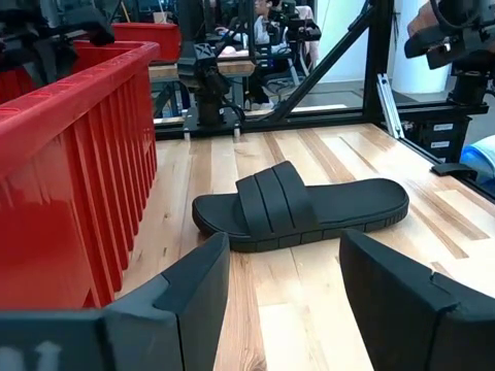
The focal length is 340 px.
> The black open-toe slide at (281,214) — how far ahead of the fingertips along the approach axis? Roughly is fine. Tell me briefly.
23 centimetres or so.
